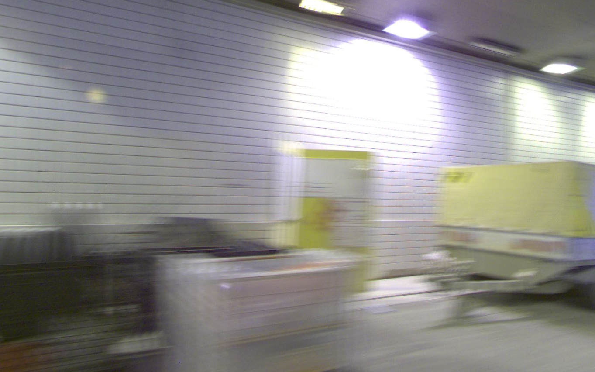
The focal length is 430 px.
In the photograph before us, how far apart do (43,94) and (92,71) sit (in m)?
0.66

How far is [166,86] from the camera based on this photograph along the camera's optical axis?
603cm

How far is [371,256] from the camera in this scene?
7492 mm

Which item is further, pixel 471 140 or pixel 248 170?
pixel 471 140

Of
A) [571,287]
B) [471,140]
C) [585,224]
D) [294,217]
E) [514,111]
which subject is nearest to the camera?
[585,224]

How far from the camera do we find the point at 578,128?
11.1 meters

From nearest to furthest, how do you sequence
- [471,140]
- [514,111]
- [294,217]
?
[294,217] < [471,140] < [514,111]

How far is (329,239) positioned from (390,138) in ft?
7.90

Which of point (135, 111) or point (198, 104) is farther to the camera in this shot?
point (198, 104)

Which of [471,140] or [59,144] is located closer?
[59,144]

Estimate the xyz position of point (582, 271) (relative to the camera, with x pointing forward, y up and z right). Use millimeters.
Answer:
(5724, -1087, 3762)

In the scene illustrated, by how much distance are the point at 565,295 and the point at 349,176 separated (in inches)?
149

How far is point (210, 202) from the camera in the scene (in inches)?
249

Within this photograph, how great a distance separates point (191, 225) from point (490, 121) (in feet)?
23.2

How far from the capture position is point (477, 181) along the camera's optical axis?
6304mm

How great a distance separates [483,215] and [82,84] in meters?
5.68

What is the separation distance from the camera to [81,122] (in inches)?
215

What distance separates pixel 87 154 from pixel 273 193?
2.76 metres

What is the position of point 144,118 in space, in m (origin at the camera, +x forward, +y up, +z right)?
(5.89, 0.89, -2.11)

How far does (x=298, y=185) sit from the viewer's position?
6.74 meters

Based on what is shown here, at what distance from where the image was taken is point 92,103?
554 centimetres

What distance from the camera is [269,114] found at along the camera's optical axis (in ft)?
22.5

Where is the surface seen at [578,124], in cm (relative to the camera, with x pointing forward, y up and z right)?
(1107, 148, 711)
